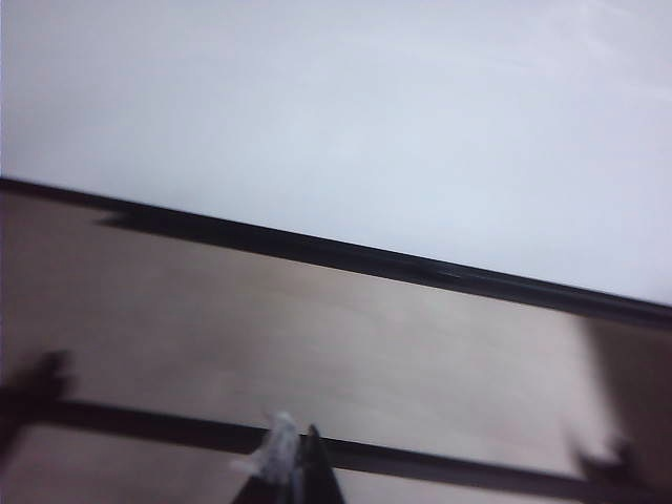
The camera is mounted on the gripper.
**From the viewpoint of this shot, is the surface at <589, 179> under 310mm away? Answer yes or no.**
No.

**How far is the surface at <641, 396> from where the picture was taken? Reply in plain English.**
Close to 457mm.

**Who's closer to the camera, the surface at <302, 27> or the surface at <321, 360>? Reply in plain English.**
Looks like the surface at <302, 27>.

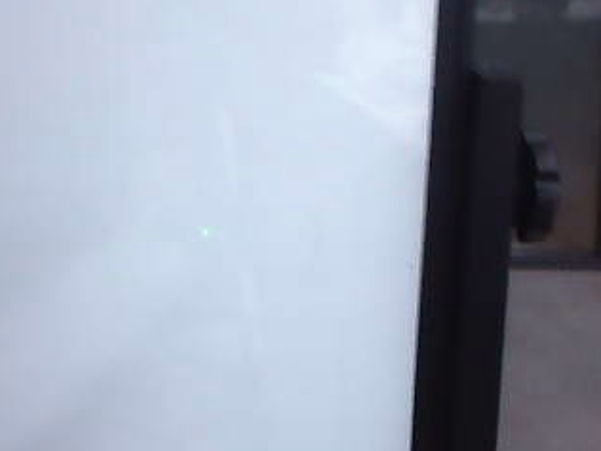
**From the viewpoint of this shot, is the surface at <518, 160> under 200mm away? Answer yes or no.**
No.

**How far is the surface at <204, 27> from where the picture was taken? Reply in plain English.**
Close to 367mm.

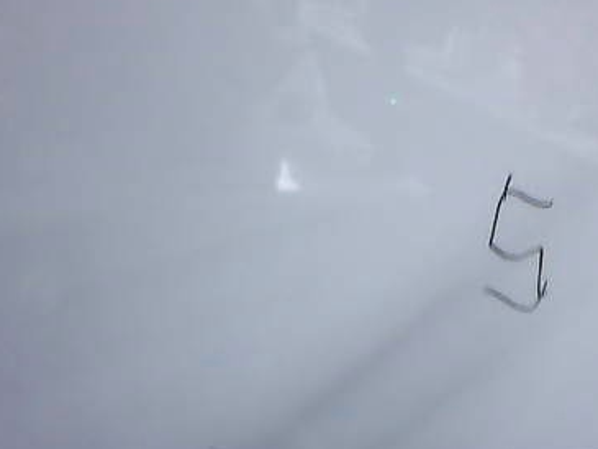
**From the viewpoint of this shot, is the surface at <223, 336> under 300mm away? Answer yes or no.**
No.

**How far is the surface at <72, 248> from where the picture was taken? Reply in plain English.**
Close to 485mm.

